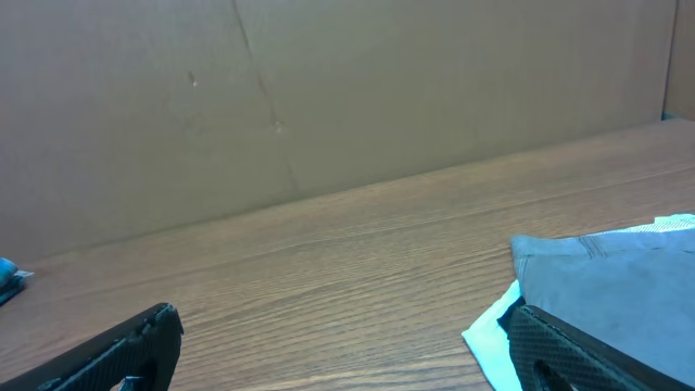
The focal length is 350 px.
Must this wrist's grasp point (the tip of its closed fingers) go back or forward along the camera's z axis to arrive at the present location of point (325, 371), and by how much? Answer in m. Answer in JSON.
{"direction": "forward", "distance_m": 0.207}

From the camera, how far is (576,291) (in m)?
0.287

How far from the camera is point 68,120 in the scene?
565mm

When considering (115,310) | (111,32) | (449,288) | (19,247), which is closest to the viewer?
(449,288)

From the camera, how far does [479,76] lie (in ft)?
1.879

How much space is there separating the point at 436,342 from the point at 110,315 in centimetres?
41.3

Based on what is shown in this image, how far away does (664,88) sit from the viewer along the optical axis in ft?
1.939

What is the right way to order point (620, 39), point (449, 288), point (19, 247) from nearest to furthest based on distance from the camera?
point (449, 288) → point (620, 39) → point (19, 247)

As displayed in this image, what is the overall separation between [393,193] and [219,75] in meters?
0.334

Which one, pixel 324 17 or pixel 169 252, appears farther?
pixel 169 252

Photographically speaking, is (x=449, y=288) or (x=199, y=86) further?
(x=199, y=86)

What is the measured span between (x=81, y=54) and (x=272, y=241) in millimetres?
399

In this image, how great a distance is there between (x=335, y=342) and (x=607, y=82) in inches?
24.05

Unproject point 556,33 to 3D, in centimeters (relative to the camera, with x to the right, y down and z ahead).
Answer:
(33.3, -25.3, 54.8)

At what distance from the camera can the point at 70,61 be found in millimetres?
525

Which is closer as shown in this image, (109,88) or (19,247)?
(109,88)

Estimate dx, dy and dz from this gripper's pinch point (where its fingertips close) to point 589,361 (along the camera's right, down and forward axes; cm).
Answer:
(4.6, -0.4, -2.9)

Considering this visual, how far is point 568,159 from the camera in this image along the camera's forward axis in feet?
1.801

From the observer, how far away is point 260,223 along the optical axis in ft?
1.971

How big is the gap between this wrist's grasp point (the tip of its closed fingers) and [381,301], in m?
0.281

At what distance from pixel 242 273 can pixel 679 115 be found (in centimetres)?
75.4

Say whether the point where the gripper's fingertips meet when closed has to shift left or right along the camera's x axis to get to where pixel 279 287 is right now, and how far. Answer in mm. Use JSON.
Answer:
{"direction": "left", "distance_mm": 78}

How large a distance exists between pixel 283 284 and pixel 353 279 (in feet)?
0.288

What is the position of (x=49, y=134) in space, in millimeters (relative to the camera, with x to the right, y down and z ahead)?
(-485, -99, 573)

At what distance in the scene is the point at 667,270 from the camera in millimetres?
284

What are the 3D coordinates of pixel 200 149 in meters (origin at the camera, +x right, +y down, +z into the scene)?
(-0.247, -0.077, 0.602)

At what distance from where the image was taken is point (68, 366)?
60 millimetres
